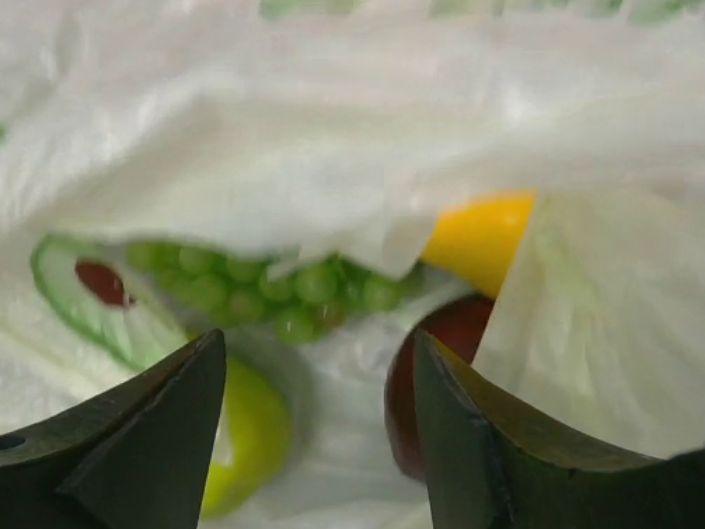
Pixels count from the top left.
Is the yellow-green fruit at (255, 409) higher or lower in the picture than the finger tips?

lower

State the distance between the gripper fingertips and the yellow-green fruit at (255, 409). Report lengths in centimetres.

11

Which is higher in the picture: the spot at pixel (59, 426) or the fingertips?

the fingertips

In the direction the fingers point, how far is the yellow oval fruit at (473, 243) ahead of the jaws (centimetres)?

6

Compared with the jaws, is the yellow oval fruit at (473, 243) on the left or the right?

right

